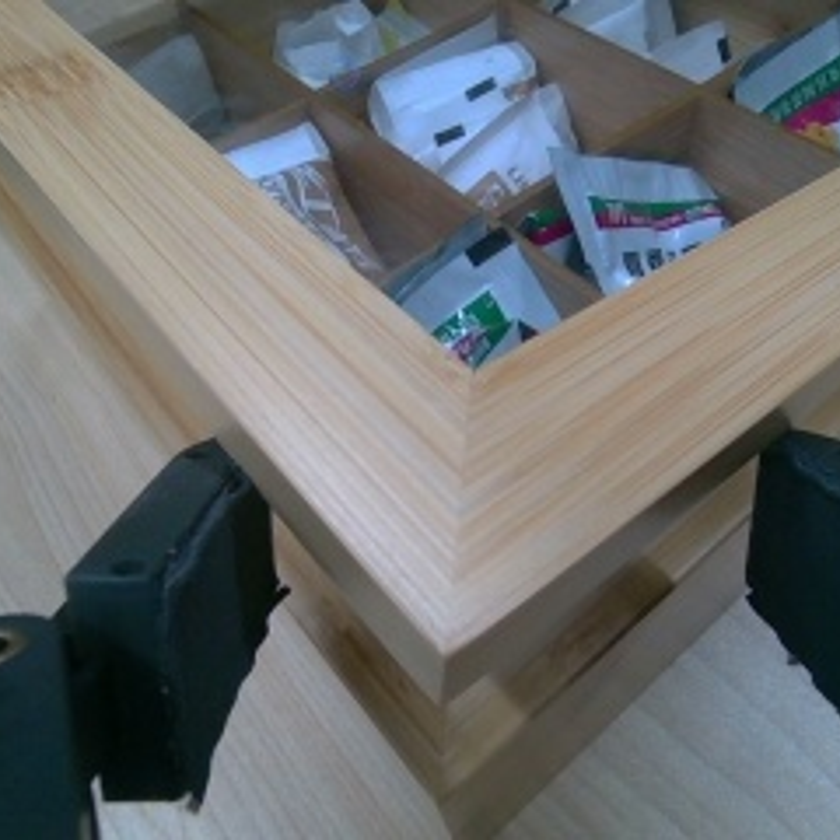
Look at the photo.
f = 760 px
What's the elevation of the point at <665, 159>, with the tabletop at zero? roughly 6.5 centimetres
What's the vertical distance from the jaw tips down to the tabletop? roughly 8.7 centimetres
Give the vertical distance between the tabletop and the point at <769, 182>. roughly 6.4 centimetres
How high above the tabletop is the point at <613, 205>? roughly 7.1 centimetres
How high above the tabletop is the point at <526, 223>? roughly 7.5 centimetres
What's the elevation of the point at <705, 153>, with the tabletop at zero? roughly 6.4 centimetres
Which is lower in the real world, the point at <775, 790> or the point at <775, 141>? the point at <775, 790>
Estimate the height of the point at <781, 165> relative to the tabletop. roughly 6.9 centimetres
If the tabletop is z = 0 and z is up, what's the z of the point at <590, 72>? roughly 6.7 centimetres
